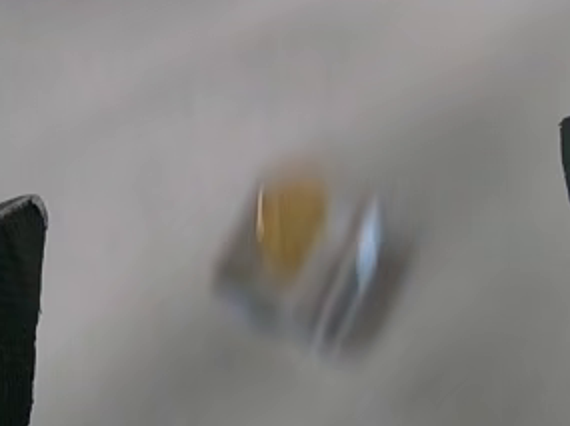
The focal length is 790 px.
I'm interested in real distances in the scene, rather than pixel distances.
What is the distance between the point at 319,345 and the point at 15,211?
92 mm

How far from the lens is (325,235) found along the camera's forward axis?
18.5 centimetres

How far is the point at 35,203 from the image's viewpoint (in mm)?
103

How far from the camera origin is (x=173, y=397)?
166mm

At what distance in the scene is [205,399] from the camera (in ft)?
0.546

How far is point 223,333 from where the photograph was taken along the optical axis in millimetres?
175

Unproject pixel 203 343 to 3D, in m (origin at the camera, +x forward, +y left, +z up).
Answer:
(0.174, 0.018, -0.028)

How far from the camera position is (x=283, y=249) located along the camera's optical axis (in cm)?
18.4

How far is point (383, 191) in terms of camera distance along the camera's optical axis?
0.632 ft

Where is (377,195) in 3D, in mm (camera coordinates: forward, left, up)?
(192, -22, 5)

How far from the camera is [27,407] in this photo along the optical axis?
3.59 inches

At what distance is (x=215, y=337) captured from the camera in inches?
6.89

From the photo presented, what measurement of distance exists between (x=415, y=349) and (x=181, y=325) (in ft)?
0.165

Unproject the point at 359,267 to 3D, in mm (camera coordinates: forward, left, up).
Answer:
(180, -16, -12)
